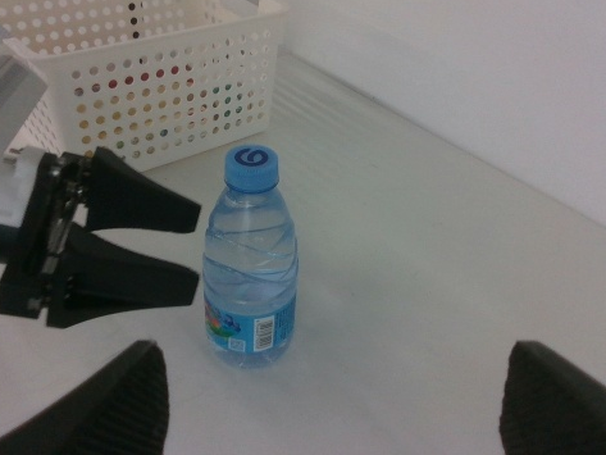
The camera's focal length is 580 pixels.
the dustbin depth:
52 cm
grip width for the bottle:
6 cm
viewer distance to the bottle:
35 cm
